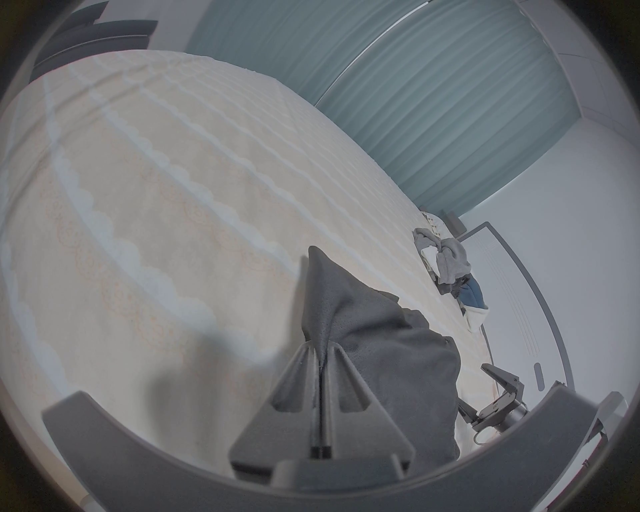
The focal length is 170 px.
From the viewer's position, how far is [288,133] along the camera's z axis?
0.312 m

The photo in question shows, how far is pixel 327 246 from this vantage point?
0.195 meters

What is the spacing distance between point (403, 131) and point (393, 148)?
159 mm

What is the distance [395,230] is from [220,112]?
44.4 centimetres

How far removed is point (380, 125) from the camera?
3.717ft

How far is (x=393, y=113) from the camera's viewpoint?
1043 millimetres

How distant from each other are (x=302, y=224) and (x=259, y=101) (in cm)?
41.0

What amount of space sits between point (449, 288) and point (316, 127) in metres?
0.684

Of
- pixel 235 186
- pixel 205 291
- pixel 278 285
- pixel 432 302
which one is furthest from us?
pixel 432 302

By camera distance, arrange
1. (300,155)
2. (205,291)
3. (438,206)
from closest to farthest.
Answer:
(205,291), (300,155), (438,206)

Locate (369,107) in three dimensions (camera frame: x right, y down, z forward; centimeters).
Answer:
(39.5, -115.6, 105.6)

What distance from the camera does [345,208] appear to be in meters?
0.282

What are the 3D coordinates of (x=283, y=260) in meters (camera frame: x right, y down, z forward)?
(-0.029, 0.004, 0.145)

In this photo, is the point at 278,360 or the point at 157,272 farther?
the point at 278,360

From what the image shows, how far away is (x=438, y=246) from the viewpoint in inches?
19.58

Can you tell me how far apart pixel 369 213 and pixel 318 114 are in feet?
2.698

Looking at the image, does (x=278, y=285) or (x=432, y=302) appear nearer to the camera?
(x=278, y=285)

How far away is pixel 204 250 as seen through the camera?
0.105m

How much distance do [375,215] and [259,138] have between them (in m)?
0.275

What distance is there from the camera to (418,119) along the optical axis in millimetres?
1017

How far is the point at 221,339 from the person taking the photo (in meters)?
0.084

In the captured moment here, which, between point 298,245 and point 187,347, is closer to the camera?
point 187,347

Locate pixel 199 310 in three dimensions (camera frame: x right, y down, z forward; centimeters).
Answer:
(-6.8, 3.1, 8.4)
